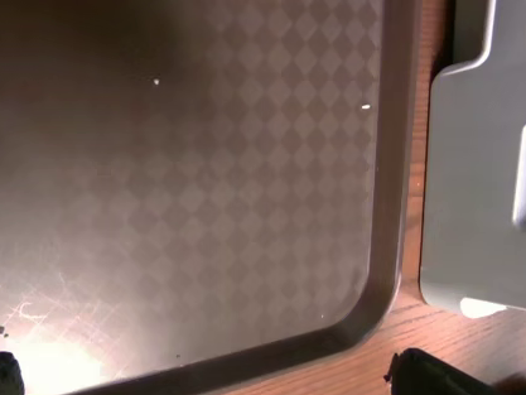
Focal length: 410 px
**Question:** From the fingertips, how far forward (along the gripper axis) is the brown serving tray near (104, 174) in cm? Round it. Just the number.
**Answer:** 11

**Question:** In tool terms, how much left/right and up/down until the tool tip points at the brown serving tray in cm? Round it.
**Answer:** left: 5 / up: 1

